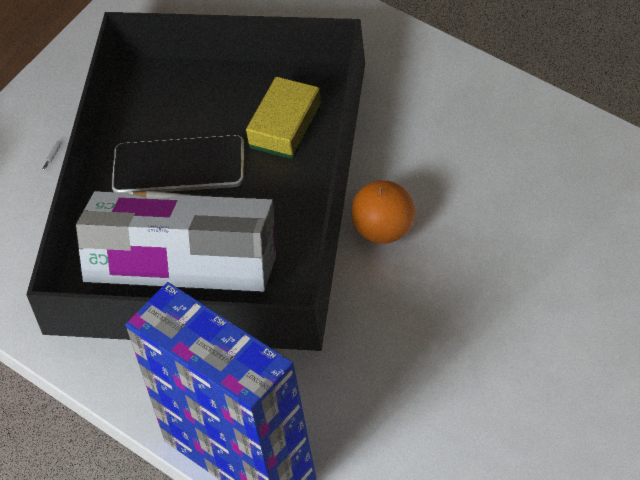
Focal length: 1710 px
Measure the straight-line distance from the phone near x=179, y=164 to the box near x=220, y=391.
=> Just about 0.47 m.
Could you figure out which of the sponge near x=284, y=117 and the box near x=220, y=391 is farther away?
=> The farther one is the sponge.
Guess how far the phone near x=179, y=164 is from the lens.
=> That's 1.93 m.
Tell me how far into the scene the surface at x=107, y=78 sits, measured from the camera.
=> About 2.00 m.
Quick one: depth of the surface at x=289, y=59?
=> 2.01 m or so.
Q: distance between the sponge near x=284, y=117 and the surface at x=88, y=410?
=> ~0.40 m
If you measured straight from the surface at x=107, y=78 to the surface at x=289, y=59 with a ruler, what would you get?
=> Roughly 0.21 m in a straight line.
